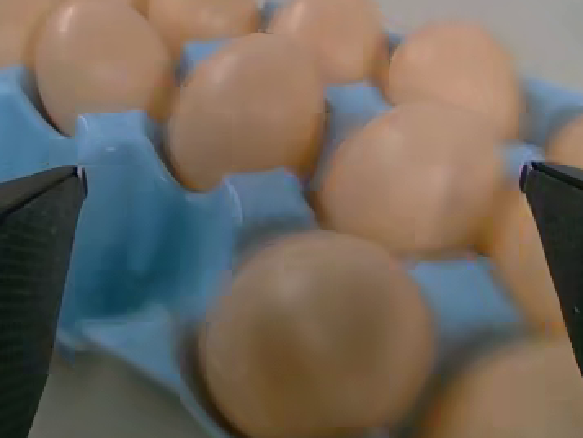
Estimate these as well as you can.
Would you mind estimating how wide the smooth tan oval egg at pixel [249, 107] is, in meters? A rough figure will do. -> 0.04 meters
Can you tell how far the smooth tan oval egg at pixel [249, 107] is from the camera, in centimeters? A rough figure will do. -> 16 centimeters
